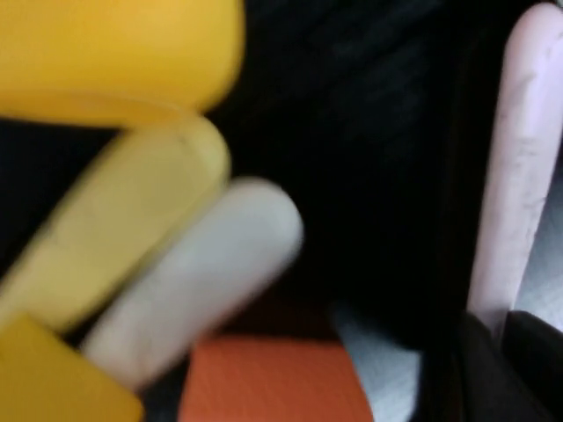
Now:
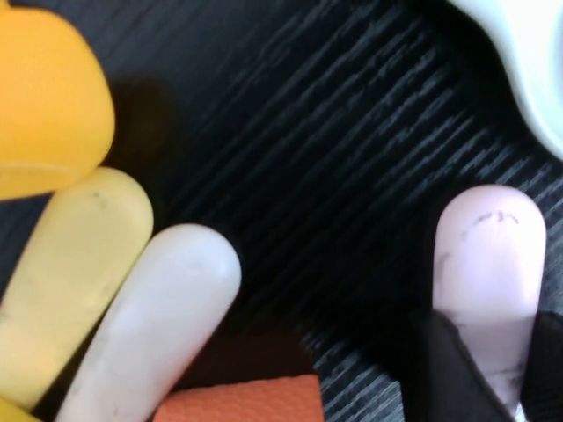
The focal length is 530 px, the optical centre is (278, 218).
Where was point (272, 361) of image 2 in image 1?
[300, 323]
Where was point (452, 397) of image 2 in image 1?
on the gripper
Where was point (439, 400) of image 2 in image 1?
on the gripper
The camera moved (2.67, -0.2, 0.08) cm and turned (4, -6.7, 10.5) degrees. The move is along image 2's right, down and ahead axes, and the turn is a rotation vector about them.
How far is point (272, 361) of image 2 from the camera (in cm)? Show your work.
In image 1: (300, 323)
Lens distortion: small
Corrected for the turn = (300, 323) rotated by (-4, 6.7, -10.5) degrees = (386, 352)
Shift in x = 386 − 272 = 114 px
Pixels from centre = 386 − 278 = 108 px
Depth = (focal length × move right − pixels from centre × move ahead) ÷ shift = (530 × 2.67 − 108 × 0.08) ÷ 114 = (1415.1 − 8.64) ÷ 114 = 1406.46 ÷ 114 = 12.3 cm
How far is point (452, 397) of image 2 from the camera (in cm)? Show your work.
In image 1: it moves with the camera, so can't triangulate
Depth by eye ≈ 8.0 cm
